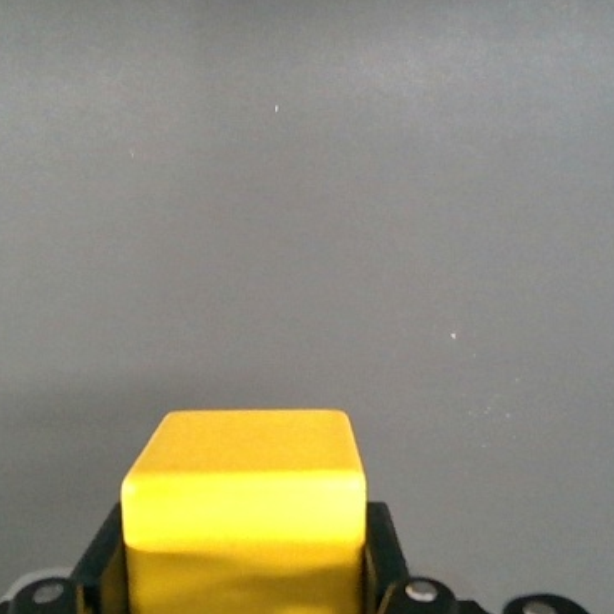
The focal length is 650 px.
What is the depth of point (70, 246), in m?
0.540
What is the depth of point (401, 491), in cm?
57.0
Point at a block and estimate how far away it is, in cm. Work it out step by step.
Location: (242, 533)
Edge pixels: (124, 553), (364, 553)
Size in pixels = 364 - 124 = 240 px
Real size ≈ 4.8 cm
Distance = focal length × real size / size in pixels = 650 × 4.8 / 240 = 13.0 cm
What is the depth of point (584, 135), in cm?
50.3
